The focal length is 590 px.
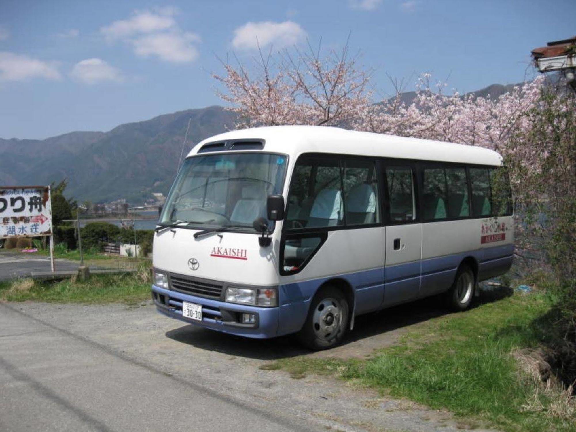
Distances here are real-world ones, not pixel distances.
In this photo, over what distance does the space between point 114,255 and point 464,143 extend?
70.6 feet

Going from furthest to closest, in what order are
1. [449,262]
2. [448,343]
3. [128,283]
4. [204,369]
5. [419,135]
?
1. [419,135]
2. [128,283]
3. [449,262]
4. [448,343]
5. [204,369]

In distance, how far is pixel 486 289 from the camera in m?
11.8

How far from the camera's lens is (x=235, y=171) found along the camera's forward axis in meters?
6.96

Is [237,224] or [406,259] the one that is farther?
[406,259]

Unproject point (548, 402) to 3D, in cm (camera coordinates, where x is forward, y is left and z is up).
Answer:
(539, -238, -170)

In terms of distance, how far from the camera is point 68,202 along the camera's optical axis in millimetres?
50250

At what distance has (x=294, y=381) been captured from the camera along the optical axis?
5844mm

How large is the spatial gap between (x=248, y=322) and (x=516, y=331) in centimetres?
397

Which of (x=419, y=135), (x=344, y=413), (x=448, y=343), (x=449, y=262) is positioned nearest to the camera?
(x=344, y=413)

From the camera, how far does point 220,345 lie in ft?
23.7

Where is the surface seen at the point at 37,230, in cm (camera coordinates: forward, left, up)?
(1220, 516, -29)

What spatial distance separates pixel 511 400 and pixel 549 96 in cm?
325

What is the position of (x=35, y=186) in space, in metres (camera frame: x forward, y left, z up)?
(12.41, 5.29, 0.63)

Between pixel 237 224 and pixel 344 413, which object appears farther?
pixel 237 224

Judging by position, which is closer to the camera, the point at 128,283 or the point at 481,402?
the point at 481,402

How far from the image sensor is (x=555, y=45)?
8109mm

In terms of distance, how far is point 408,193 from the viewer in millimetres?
8430

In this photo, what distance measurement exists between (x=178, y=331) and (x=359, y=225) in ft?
9.16

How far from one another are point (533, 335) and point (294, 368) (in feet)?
11.4

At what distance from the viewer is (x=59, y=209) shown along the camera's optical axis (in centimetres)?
3925

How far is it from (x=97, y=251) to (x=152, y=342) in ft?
101

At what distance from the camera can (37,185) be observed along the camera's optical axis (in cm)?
1203
